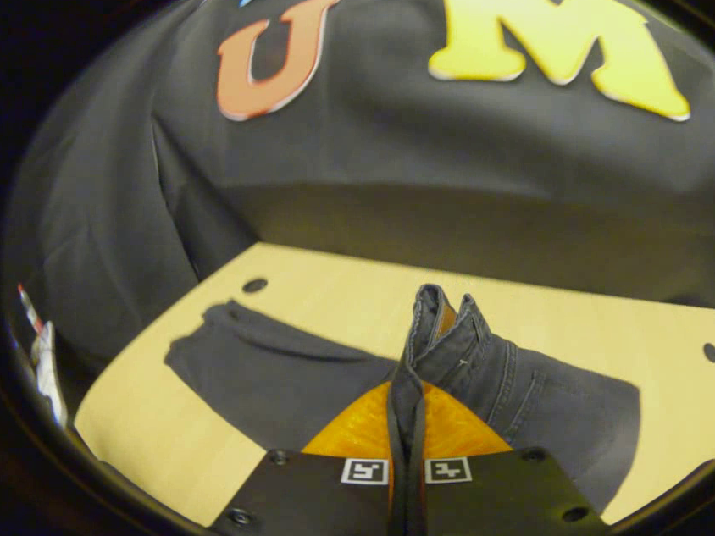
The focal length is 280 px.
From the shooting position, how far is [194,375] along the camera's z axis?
0.297 metres

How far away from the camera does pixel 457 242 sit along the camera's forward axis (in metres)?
0.394

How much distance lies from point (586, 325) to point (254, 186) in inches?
25.29

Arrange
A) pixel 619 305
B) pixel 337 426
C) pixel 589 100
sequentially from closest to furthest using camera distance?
pixel 337 426 → pixel 589 100 → pixel 619 305

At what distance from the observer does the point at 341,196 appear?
434mm

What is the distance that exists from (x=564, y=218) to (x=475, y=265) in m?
0.169

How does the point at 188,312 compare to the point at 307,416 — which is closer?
the point at 307,416

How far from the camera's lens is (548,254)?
323 millimetres

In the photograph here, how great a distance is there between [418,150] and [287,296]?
33.3 cm

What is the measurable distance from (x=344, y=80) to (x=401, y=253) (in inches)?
13.39

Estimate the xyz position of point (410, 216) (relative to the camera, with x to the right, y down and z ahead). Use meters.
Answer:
(0.079, -0.089, 0.401)

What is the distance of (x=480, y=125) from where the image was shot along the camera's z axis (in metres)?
0.265

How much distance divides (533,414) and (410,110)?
0.418m

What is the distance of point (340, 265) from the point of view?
1.712ft

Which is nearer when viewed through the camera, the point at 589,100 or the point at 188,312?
the point at 589,100

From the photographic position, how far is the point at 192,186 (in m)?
0.587

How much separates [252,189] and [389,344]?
433 millimetres

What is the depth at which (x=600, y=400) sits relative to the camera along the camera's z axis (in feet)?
0.532

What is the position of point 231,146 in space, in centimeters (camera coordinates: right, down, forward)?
(-27.1, -27.9, 47.2)

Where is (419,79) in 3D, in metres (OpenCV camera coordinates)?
(0.067, -0.279, 0.267)

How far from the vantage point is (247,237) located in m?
0.642

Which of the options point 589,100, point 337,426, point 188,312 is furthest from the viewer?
point 188,312

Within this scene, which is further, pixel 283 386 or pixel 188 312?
pixel 188 312
